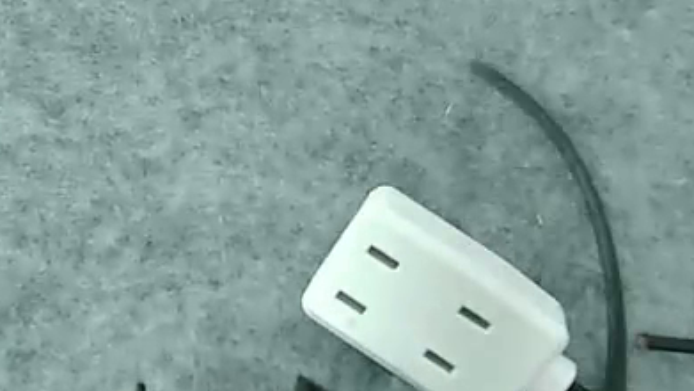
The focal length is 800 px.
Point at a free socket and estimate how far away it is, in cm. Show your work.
Pixel: (433, 308)
Endpoints: (407, 381), (493, 252)
Size in the image = sqrt((493 - 407)^2 + (381 - 252)^2) = 155 px
Actual size ≈ 3.2 cm
Distance from the camera = focal length * actual size / size in the image = 800 * 3.2 / 155 = 16.5 cm
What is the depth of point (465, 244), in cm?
16.7
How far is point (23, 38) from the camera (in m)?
0.212
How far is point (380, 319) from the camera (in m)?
0.168
